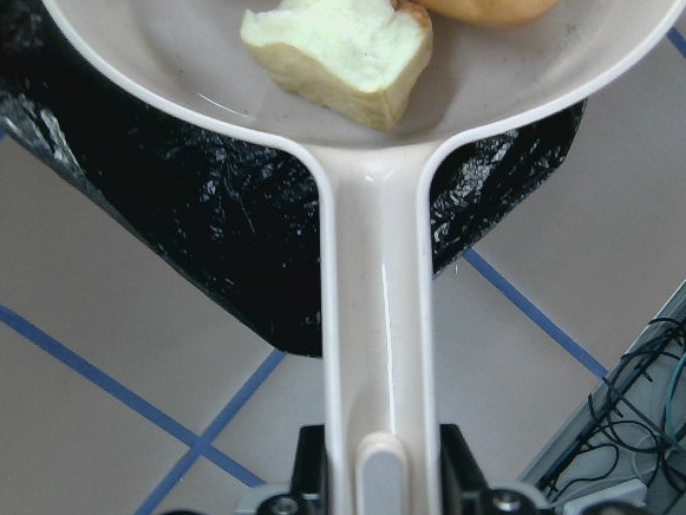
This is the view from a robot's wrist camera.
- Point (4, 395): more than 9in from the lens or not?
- yes
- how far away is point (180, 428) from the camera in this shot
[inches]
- 16.1in
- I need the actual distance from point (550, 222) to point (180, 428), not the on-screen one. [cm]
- 33.2cm
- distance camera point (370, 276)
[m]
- 0.158m
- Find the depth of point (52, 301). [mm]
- 376mm
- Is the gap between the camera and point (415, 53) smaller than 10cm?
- no
